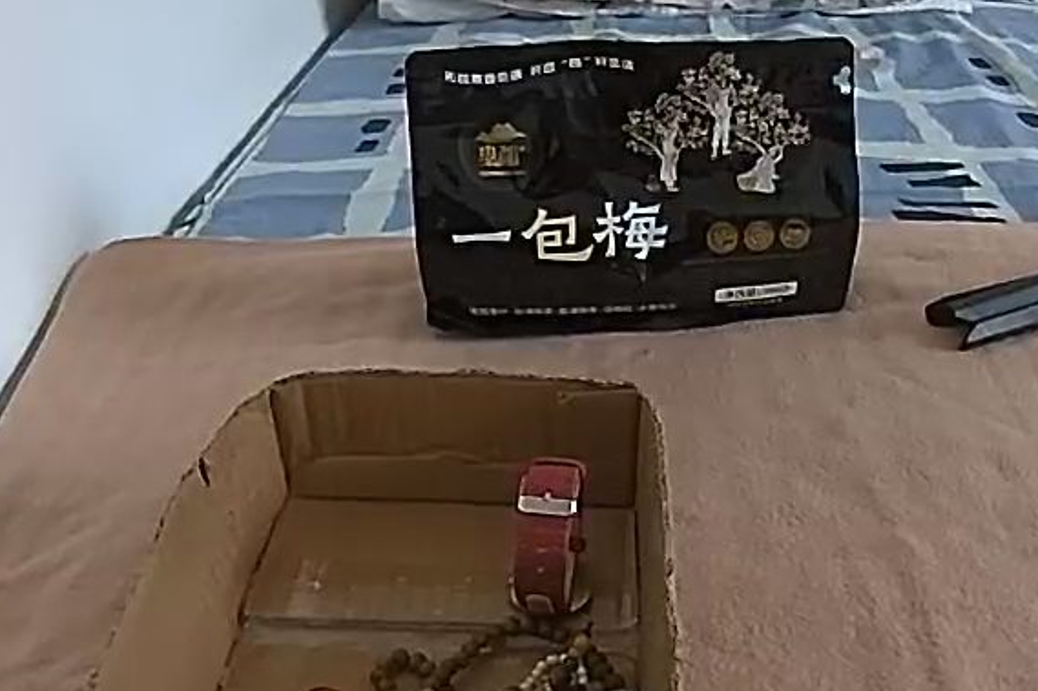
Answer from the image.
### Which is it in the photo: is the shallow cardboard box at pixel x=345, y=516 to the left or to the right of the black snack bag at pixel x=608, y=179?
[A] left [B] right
A

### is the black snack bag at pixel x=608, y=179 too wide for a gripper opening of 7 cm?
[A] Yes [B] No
A

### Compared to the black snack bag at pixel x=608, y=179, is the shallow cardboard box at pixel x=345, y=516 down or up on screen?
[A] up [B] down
B

